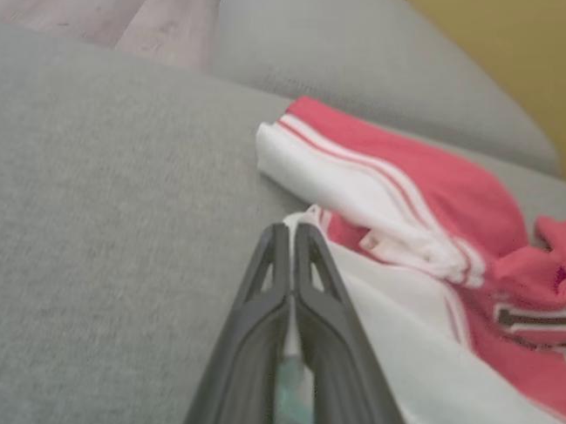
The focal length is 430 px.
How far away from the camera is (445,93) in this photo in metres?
0.638

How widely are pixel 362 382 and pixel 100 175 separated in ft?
0.622

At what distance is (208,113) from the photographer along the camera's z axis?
0.303 meters

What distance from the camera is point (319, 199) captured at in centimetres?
22.6

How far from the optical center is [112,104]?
0.271 metres

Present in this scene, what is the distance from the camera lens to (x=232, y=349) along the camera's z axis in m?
0.069

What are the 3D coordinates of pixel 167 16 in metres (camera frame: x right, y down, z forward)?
(-0.406, -0.695, 1.484)

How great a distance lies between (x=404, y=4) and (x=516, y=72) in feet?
1.343

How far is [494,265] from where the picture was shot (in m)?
0.198

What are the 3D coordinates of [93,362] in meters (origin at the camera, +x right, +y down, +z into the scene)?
(-0.067, 0.053, 0.151)

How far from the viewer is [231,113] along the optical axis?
0.315m

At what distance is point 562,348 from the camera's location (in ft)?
0.687

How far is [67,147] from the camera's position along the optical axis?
0.738ft

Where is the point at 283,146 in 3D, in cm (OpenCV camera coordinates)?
(0.1, -3.8, 24.6)

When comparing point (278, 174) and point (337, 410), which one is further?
point (278, 174)

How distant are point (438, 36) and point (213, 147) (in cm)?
87.5

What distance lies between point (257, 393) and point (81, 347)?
11.3 centimetres

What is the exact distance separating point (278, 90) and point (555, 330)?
0.430 m

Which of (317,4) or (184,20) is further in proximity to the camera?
(184,20)

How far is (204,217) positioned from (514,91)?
888 millimetres

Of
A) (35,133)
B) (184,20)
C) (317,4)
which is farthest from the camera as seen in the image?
(184,20)

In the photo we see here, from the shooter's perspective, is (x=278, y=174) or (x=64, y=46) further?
(x=64, y=46)

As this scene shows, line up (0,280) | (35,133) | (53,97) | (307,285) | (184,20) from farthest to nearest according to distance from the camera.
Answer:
(184,20), (53,97), (35,133), (0,280), (307,285)
